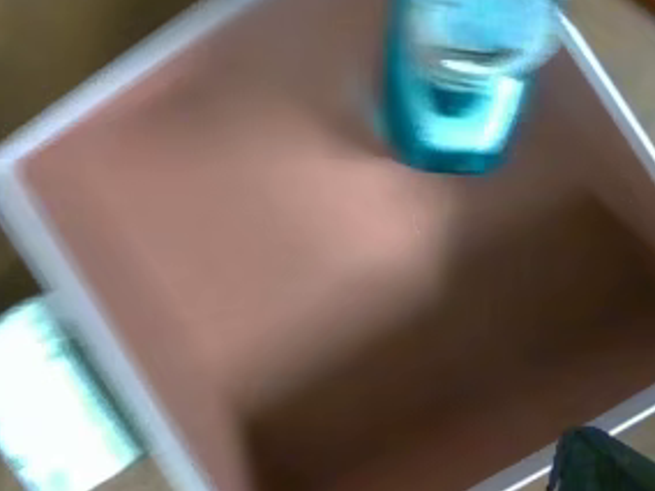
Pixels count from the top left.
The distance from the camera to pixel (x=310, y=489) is 35.7 cm.
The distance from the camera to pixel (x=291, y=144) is 34.5 cm.
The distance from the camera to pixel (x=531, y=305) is 34.8 cm.
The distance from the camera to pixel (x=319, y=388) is 35.9 cm.
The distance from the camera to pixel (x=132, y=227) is 35.3 cm.
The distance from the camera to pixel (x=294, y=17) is 33.4 cm.
